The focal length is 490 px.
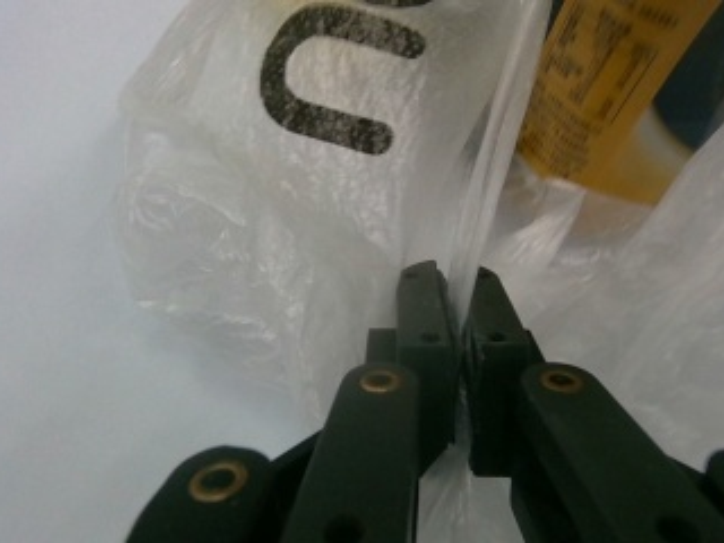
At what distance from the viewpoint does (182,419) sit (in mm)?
122

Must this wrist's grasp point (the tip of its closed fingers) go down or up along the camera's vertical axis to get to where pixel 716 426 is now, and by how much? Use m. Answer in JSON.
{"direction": "down", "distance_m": 0.025}

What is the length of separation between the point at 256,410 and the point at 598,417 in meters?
0.066

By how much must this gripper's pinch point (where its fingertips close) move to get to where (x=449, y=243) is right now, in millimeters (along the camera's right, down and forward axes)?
(3, -14, 3)

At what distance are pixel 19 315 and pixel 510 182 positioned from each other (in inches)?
5.15

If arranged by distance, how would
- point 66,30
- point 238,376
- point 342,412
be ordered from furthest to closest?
1. point 66,30
2. point 238,376
3. point 342,412

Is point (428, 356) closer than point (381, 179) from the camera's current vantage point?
Yes

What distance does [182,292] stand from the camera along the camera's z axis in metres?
0.116

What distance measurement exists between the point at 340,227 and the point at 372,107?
0.044 meters

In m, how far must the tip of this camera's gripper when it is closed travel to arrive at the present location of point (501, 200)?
0.031

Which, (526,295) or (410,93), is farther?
(410,93)

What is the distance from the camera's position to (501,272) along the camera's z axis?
0.382 feet

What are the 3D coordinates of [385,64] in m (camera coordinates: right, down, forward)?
(0.008, -0.065, 0.154)

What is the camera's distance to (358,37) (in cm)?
16.1

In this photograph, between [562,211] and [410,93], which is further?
[410,93]

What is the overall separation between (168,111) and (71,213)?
40 millimetres

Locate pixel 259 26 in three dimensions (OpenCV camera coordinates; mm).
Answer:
(-34, -83, 168)

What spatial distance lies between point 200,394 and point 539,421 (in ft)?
0.291

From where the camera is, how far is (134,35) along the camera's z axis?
0.580 feet

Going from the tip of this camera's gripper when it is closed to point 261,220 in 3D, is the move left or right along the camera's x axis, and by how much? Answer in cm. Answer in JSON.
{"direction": "left", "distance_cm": 4.3}

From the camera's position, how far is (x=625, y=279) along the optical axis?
11.8 centimetres

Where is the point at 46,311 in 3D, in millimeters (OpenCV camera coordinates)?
(-82, 10, 133)

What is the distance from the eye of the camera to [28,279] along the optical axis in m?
0.137

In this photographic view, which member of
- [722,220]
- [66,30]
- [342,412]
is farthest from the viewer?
[66,30]

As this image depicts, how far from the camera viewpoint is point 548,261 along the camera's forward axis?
0.116 meters

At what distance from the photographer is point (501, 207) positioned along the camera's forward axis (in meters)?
0.121

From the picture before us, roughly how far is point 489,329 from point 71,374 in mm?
105
